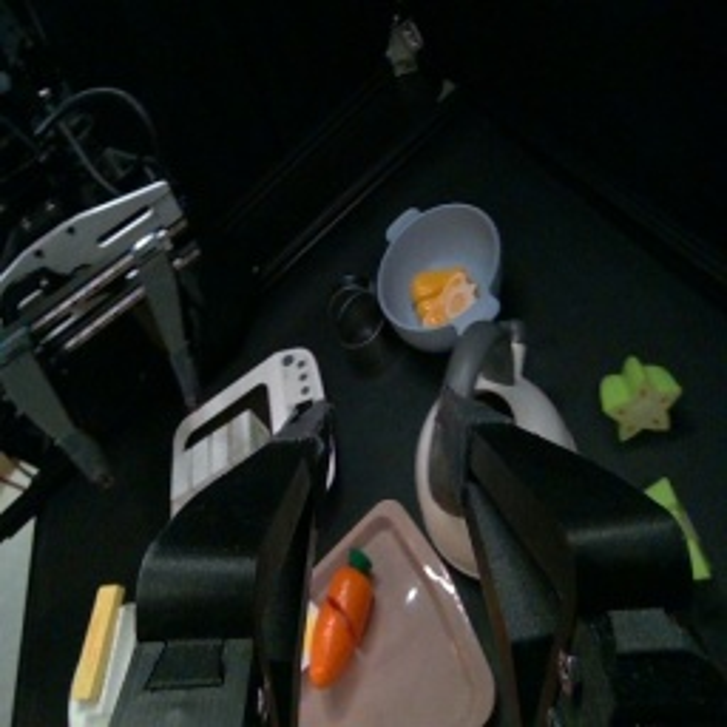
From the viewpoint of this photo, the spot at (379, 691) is 32.1 cm away.
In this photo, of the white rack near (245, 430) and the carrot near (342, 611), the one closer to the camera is the carrot.
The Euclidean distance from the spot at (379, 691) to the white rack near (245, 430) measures 19.7 cm.
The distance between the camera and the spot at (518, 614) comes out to 10.5 cm.
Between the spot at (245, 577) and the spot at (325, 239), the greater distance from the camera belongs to the spot at (325, 239).
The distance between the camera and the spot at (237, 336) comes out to 57.2 cm.
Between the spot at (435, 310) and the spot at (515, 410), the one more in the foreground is the spot at (515, 410).
